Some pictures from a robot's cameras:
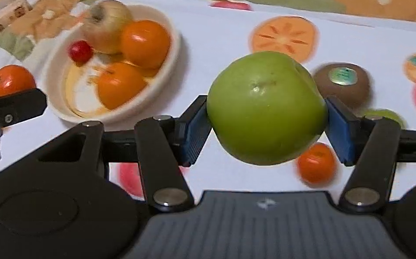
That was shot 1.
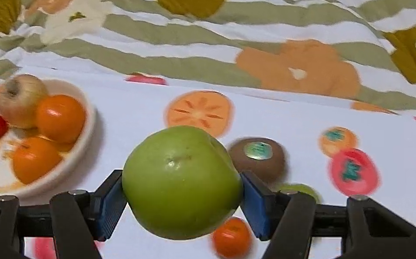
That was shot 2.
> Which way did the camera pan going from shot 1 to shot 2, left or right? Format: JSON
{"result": "right"}
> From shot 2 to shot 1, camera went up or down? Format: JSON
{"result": "down"}
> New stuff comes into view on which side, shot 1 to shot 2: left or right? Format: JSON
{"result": "right"}
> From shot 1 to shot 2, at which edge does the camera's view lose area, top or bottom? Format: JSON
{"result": "bottom"}
